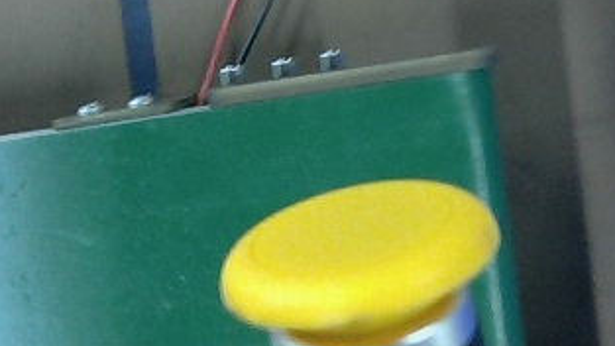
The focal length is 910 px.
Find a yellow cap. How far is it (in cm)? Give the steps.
Location: (348, 270)
Opposite edges: (224, 264), (486, 264)
Size in pixels = 486 - 224 = 262 px
True size: about 4.2 cm
Distance from the camera = focal length * true size / size in pixels = 910 * 4.2 / 262 = 14.6 cm
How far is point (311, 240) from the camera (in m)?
0.15
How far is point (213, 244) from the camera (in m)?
0.26
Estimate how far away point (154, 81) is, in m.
0.32
